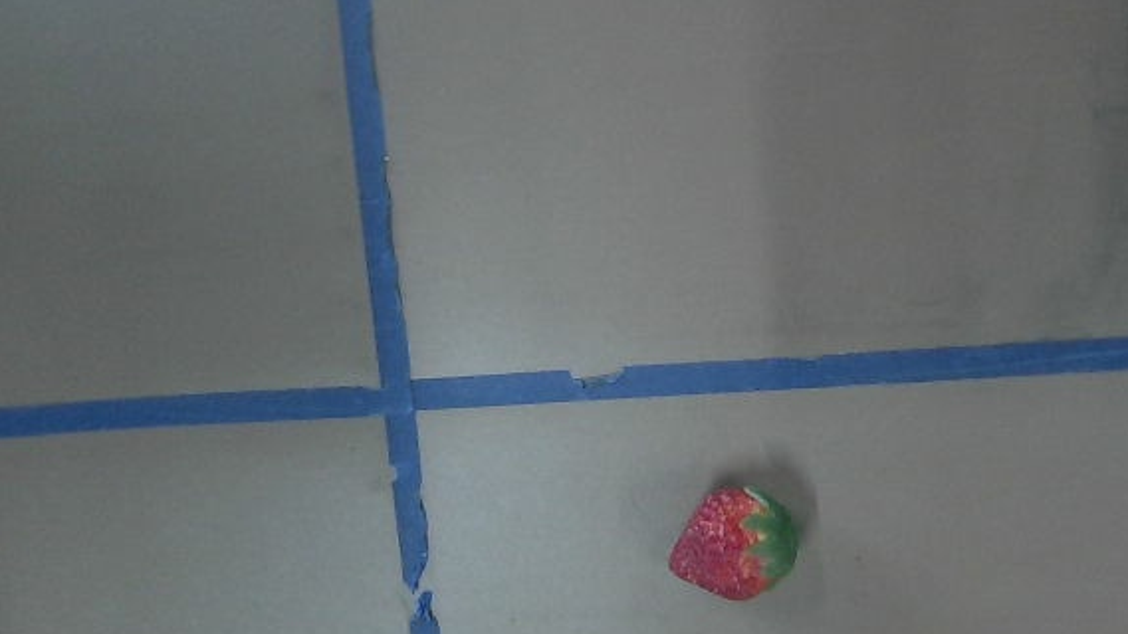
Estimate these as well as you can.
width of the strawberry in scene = 3.1cm
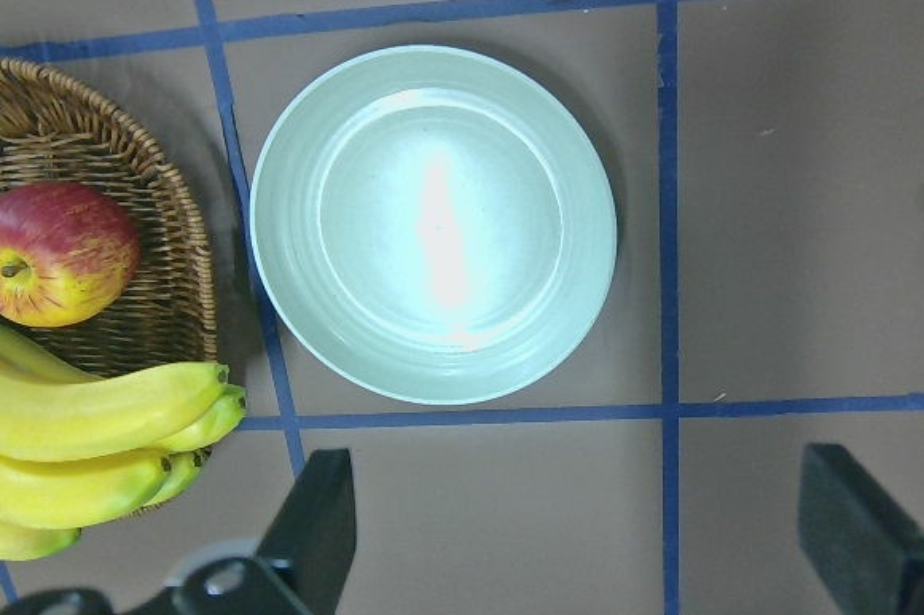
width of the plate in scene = 19.4cm
